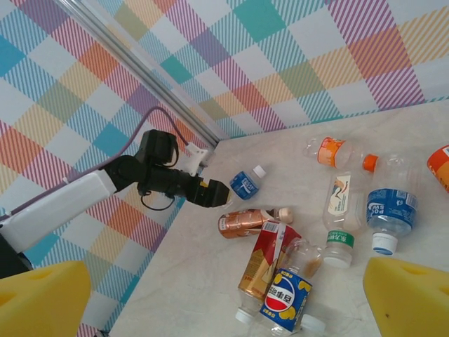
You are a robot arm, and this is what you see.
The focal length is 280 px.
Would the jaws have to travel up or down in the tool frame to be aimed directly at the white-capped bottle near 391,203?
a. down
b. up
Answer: a.
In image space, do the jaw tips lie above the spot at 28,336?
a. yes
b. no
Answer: a.
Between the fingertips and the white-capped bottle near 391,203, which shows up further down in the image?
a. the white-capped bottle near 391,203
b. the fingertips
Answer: b.
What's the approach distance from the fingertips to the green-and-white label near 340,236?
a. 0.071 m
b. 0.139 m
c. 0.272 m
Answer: c.
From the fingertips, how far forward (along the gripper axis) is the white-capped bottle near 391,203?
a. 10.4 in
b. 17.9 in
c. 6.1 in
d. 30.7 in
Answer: a.
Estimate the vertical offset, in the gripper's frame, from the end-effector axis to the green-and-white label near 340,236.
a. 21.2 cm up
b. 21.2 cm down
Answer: b.
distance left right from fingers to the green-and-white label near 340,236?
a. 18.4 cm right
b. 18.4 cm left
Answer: a.
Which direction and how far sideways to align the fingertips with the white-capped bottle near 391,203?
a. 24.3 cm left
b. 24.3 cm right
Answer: b.
